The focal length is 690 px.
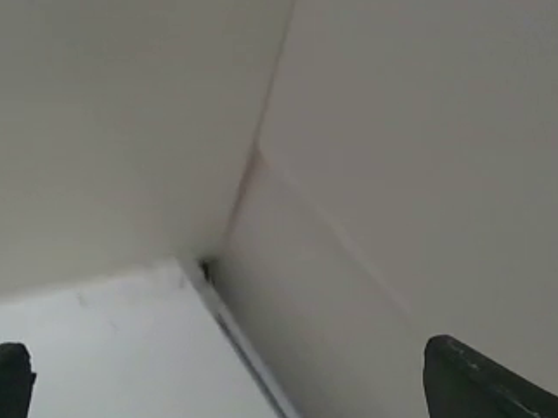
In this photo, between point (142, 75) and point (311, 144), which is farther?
point (311, 144)

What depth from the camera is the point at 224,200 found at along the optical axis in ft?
2.25

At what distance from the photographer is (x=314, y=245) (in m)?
0.61

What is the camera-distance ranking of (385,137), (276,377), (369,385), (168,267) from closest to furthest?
1. (385,137)
2. (369,385)
3. (276,377)
4. (168,267)

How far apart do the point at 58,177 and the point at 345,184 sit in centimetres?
23.4

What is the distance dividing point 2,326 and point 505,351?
0.40 metres

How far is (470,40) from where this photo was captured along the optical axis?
1.451 ft

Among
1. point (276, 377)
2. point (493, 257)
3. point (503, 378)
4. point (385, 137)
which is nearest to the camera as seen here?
point (503, 378)

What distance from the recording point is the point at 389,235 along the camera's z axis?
1.737ft

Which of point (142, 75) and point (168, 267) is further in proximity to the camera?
point (168, 267)

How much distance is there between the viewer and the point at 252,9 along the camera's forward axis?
549 mm

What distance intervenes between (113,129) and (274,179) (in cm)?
16.1

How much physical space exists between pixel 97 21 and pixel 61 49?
32 millimetres

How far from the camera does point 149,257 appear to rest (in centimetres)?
67.9

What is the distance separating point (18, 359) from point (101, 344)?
0.46 m

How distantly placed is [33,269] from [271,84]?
0.27 metres

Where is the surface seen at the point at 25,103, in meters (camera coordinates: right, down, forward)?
(-0.184, -0.076, 0.495)

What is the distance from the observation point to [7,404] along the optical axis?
13.1cm

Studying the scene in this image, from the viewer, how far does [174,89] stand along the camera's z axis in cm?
56.0

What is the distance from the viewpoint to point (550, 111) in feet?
1.33

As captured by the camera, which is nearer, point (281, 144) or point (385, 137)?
point (385, 137)

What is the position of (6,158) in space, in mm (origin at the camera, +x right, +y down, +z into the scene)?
(-208, -38, 516)

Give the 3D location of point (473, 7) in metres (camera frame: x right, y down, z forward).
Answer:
(0.119, -0.123, 0.436)
